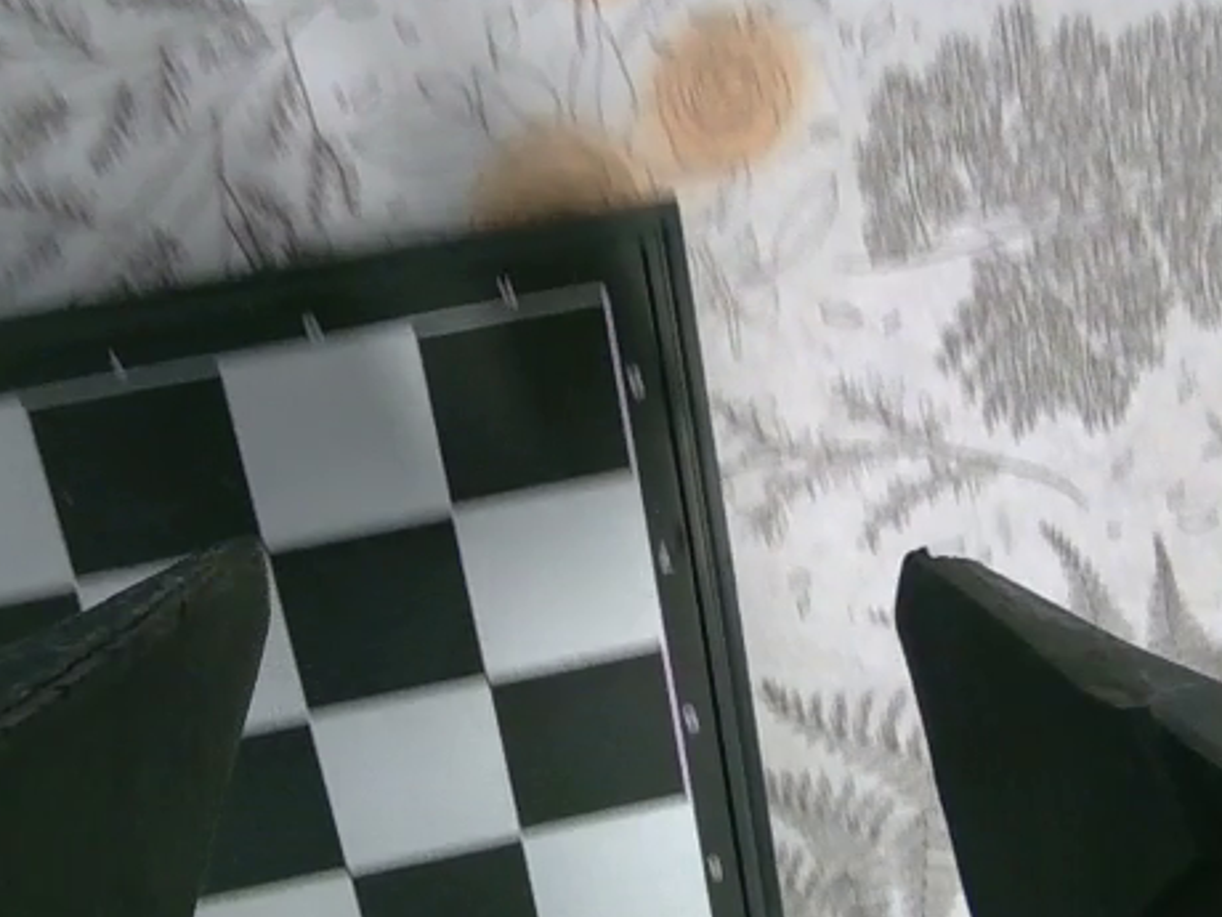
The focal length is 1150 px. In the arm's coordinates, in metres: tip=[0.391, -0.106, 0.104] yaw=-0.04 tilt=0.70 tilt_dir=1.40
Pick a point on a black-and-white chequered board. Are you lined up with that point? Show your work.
Black-and-white chequered board: at (474, 905)
Spot straight below the gripper: (546, 471)
Gap right in the picture ≈ -0.015 m
Gap up in the picture ≈ -0.093 m
Picture right, in the arm's axes = (cos(yaw), sin(yaw)) = (cos(-0.04), sin(-0.04)) = (0.999, -0.040)
Picture up, in the arm's axes = (-sin(yaw), cos(yaw)) = (0.040, 0.999)
Move = gap right * picture right + gap up * picture up = -0.015 * (0.999, -0.040) + (-0.093) * (0.040, 0.999) = (-0.019, -0.092) m
New position = tip + move = (0.391, -0.106) + (-0.019, -0.092) = (0.372, -0.198) m
Length of the move = sqrt((-0.019)^2 + (-0.092)^2) = 0.094 m
Lined up (within 0.02 m)? 0.094 >= 0.02, so no
